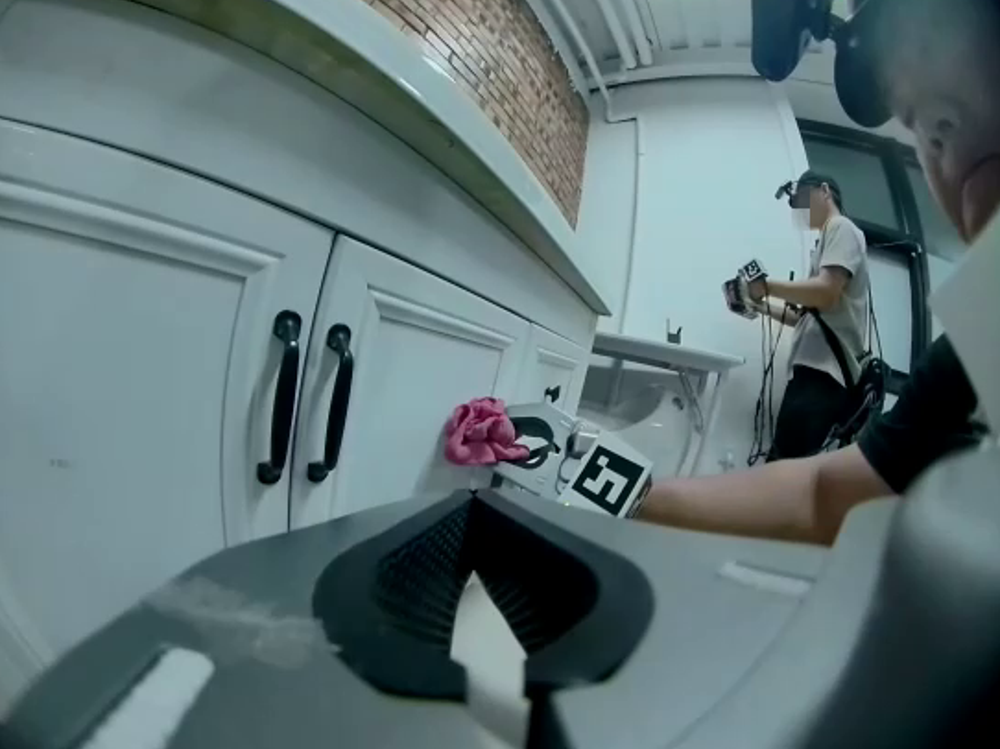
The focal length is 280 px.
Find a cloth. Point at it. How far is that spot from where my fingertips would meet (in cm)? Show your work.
Where the fingertips would meet: pixel (483, 474), depth ≈ 11.0 cm
Cloth: pixel (480, 434), depth ≈ 29.3 cm
Ahead = object depth - fingertip depth = 29.3 - 11.0 = 18.3 cm
Right of the fingertips ≈ 1.0 cm
Down from the fingertips ≈ 4.2 cm
Distance = √(ahead² + right² + down²) = √(18.3² + 1.0² + 4.2²) = 18.8 cm
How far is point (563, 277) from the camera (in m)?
0.451
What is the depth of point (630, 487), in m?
0.211
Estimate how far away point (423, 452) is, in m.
0.283
